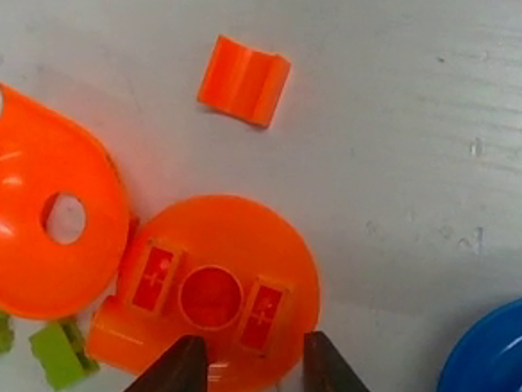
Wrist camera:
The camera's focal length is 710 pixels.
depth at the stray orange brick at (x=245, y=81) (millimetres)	161
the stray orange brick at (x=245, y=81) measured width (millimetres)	17
